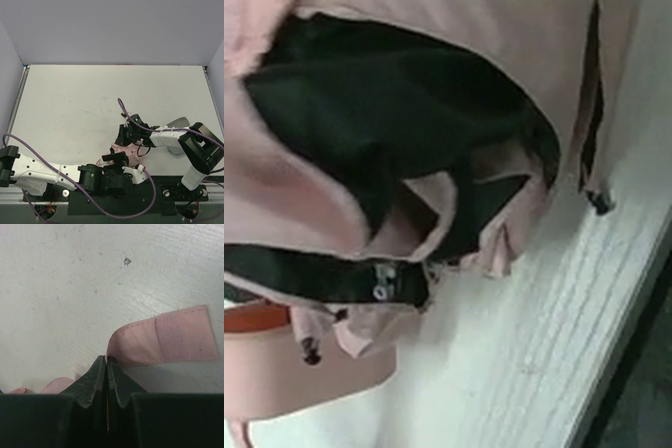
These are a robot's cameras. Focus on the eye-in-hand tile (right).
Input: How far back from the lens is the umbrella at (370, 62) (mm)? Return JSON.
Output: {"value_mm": 170}
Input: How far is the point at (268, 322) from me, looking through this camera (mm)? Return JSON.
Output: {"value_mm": 245}
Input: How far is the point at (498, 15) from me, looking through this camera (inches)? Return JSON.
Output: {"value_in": 7.5}
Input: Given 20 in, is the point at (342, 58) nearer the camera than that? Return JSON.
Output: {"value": true}
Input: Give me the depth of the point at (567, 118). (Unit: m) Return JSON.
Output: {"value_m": 0.216}
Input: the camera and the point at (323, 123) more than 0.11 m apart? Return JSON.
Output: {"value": true}
